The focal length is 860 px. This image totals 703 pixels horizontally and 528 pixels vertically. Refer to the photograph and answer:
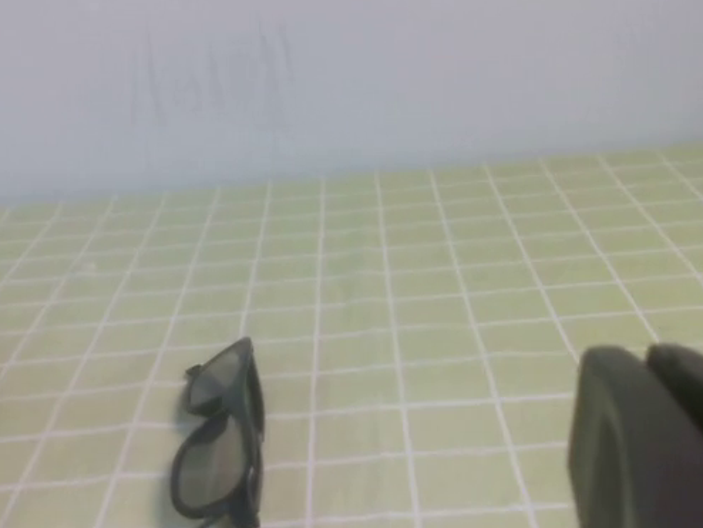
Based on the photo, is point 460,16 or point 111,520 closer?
point 111,520

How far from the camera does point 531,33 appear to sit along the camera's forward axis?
2.323 feet

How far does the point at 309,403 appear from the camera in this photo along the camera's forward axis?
1.543ft

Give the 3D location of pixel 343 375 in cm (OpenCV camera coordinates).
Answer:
(-0.4, 6.4, 49.4)

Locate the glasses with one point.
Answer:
[218, 450]

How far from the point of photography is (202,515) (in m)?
0.38

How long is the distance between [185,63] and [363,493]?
0.45 m

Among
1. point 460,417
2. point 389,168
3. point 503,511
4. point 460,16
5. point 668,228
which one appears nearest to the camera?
point 503,511

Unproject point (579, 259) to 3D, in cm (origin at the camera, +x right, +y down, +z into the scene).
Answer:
(15.6, -0.3, 60.0)

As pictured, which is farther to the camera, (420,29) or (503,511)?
(420,29)

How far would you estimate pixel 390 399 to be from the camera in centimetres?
46.9

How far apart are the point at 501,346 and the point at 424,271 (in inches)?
4.33

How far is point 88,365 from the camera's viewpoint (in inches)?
20.55

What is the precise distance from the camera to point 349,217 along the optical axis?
2.298 ft

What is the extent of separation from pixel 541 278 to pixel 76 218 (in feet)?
1.33

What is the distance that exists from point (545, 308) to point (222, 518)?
251 mm

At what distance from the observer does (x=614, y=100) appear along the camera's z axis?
743 mm

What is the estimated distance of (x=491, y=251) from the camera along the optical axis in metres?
0.62
